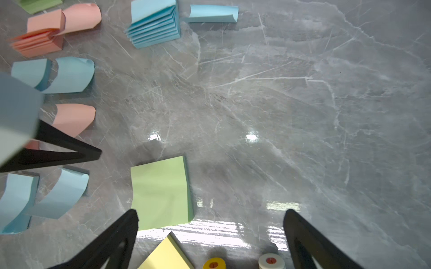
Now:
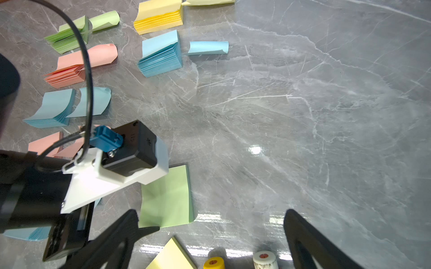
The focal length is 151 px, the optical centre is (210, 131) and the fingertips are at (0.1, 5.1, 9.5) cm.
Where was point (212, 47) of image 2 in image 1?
[218, 13]
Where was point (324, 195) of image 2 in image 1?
[341, 196]
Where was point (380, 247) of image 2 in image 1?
[400, 254]
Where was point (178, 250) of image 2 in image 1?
[173, 248]
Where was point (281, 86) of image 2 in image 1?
[300, 66]
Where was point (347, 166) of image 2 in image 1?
[371, 163]
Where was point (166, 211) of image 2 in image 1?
[161, 207]
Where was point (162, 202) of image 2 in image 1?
[157, 197]
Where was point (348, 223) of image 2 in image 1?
[366, 227]
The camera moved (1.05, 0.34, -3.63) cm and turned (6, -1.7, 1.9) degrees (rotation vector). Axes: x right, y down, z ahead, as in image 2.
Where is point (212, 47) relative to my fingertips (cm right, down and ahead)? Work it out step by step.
Same point in image 1: (218, 13)
Lens distortion: small
Without the rotation = (218, 13) rotated by (-6, 1.7, -1.9) degrees = (218, 36)
Disparity in y = 36 - 47 = -11 px
Pixels from centre = 36 - 131 = -95 px
Depth = (focal length * move down - pixels from centre * move ahead) / disparity = (151 * 0.34 - (-95) * (-3.63)) / (-11) = (51.34 - 344.85) / (-11) = -293.51 / (-11) = 26.7 cm
Right of the camera ~ 0.3 cm
Down from the camera ~ -13.8 cm
From the fingertips = (right, down, depth) - fingertips = (0.3, -13.8, 26.7) - (0.1, 5.1, 9.5) = (0.2, -18.9, 17.2) cm
Between the fingers? no
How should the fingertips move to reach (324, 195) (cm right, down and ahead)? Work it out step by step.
Same point in image 1: (341, 196)
Lens distortion: small
Without the rotation = (341, 196) rotated by (-6, 1.7, -1.9) degrees = (359, 213)
Disparity in x = 359 - 324 = 35 px
Pixels from centre = 359 - 210 = 149 px
Depth = (focal length * move right - pixels from centre * move ahead) / disparity = (151 * 1.05 - 149 * (-3.63)) / 35 = (158.55 - (-540.87)) / 35 = 699.42 / 35 = 20.0 cm
Right of the camera ~ 15.0 cm
Down from the camera ~ 8.0 cm
From the fingertips = (right, down, depth) - fingertips = (15.0, 8.0, 20.0) - (0.1, 5.1, 9.5) = (14.9, 2.9, 10.5) cm
Between the fingers? no
